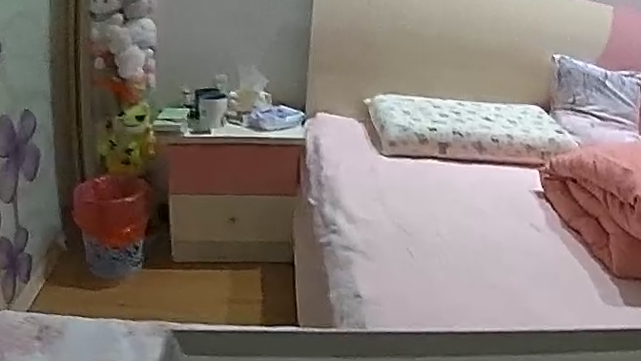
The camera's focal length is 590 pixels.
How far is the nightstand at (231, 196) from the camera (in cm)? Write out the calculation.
Actual span ~ 46.8 cm
Edges: (230, 124), (232, 261)
Apparent span = sqrt((232 - 230)**2 + (261 - 124)**2) = 137 px
Depth = focal length * actual span / apparent span = 590 * 46.8 / 137 = 201.5 cm
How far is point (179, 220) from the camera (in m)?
1.92
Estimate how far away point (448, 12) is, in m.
2.02
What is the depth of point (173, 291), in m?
1.82
